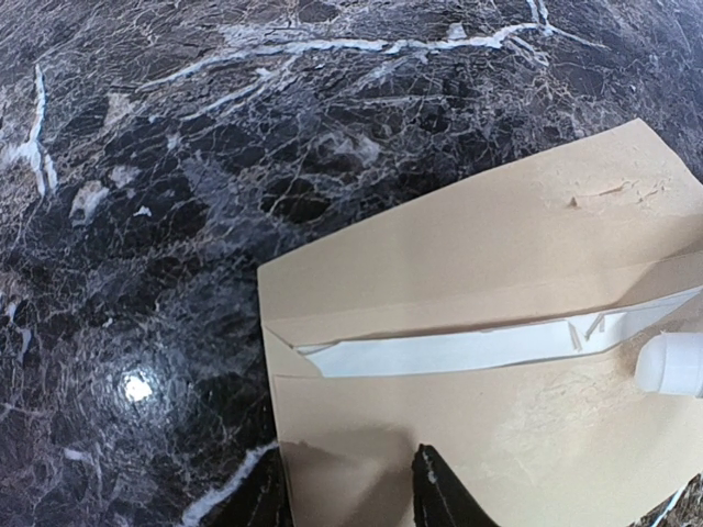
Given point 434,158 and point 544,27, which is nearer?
point 434,158

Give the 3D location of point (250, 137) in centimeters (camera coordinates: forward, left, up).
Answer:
(11.4, 2.9, 4.1)

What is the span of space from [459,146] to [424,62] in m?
0.038

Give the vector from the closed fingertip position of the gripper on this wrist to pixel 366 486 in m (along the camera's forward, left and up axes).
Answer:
(0.002, -0.004, -0.009)

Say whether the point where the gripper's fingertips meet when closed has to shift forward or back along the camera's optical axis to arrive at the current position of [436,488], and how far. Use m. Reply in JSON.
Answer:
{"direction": "back", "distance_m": 0.023}

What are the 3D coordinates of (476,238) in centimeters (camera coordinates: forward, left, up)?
(11.1, -4.1, 0.8)

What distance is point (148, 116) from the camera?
0.365 feet

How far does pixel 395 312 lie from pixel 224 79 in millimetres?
97

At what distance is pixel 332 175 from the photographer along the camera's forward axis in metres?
0.114

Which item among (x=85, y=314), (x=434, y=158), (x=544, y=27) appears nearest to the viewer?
(x=85, y=314)

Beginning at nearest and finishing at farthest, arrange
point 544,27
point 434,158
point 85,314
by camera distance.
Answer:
point 85,314
point 434,158
point 544,27

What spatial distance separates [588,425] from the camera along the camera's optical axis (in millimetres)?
101

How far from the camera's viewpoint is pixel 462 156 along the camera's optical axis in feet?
0.396

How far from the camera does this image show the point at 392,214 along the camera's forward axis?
11.2 cm

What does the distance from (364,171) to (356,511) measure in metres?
0.102

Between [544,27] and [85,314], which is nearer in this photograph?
[85,314]

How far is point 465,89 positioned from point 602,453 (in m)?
0.143

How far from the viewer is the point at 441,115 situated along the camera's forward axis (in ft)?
0.405

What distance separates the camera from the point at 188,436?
0.309 ft

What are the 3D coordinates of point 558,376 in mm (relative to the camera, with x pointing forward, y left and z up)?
(104, -69, -36)

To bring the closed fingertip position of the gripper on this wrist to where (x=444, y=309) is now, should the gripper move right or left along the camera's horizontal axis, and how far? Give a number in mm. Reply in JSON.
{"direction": "right", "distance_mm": 27}

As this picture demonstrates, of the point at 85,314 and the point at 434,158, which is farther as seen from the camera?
the point at 434,158

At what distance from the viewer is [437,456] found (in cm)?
8.2

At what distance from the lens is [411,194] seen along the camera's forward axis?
0.380ft

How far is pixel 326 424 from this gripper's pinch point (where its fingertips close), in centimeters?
1.3

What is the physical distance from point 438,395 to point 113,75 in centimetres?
15.9

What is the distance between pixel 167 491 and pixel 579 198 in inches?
6.69
